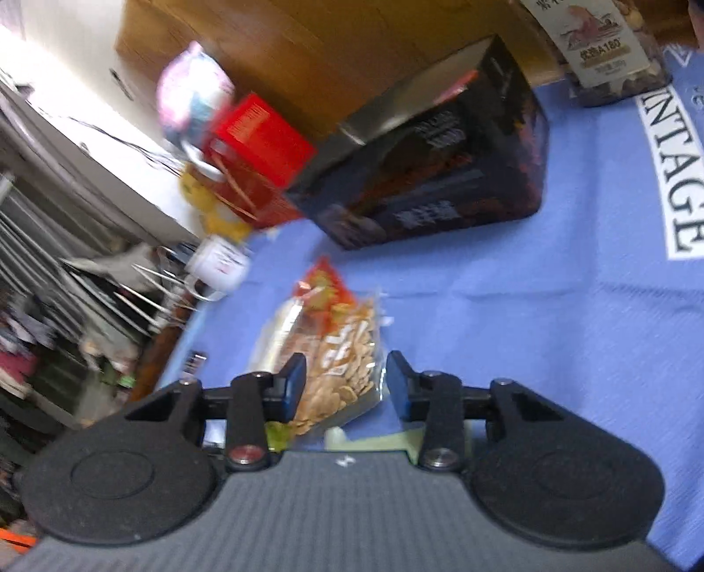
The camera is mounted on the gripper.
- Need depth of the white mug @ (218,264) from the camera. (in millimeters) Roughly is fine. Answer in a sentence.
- Its depth is about 548 mm.
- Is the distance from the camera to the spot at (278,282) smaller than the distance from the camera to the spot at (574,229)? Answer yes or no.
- no
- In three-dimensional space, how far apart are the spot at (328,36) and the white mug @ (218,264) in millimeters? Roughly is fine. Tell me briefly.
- Around 407 mm, point to point.
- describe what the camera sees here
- A tilted view past a black gripper of a table with a blue cloth, holding a clear snack bag, a dark box, a red box, a white mug and a jar with a label.
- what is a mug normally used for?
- It's for drinking hot drinks like tea or coffee.
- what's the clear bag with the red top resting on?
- the blue tablecloth
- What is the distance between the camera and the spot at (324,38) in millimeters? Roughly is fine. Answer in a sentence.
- The depth is 333 mm.
